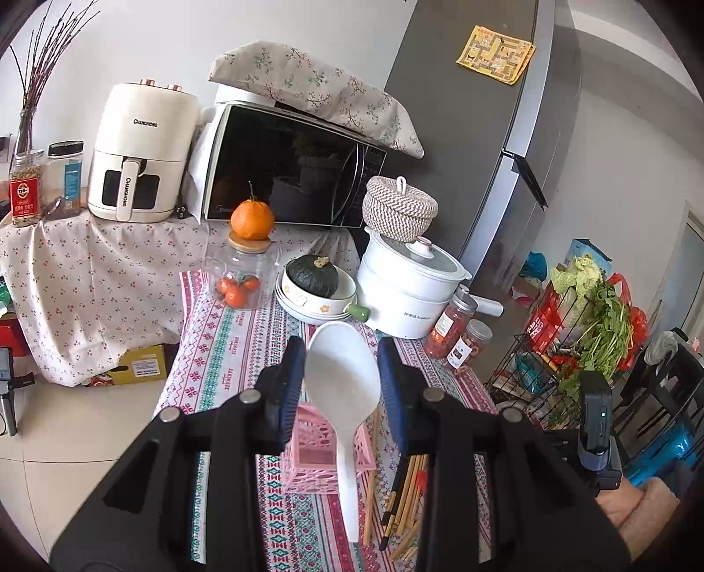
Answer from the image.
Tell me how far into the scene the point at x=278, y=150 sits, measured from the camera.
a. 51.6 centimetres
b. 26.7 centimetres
a.
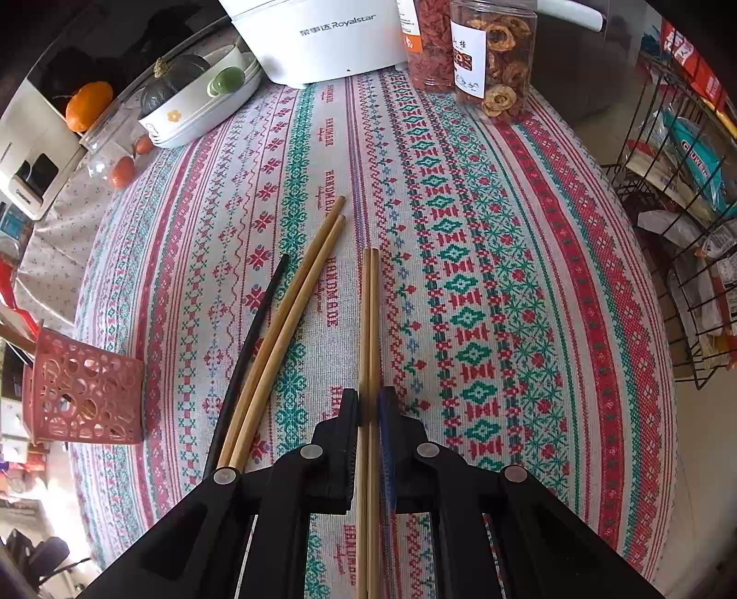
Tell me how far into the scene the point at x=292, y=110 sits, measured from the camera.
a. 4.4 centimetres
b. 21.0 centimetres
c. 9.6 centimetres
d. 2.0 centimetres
b.
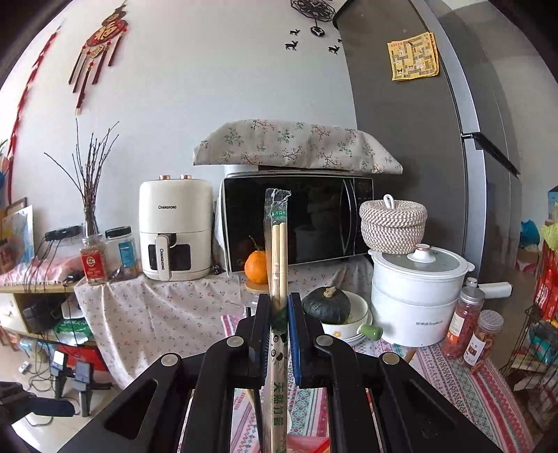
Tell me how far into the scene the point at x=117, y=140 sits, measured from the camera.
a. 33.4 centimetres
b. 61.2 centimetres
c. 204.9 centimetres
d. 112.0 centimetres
b.
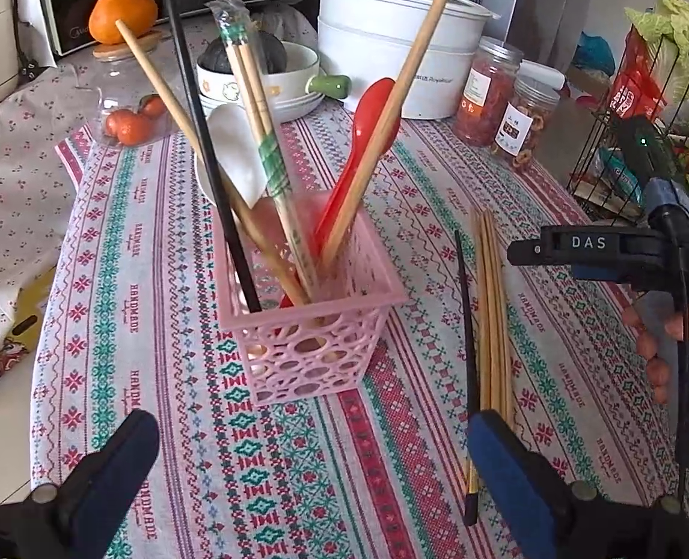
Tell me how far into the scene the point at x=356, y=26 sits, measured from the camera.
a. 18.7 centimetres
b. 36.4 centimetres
b.
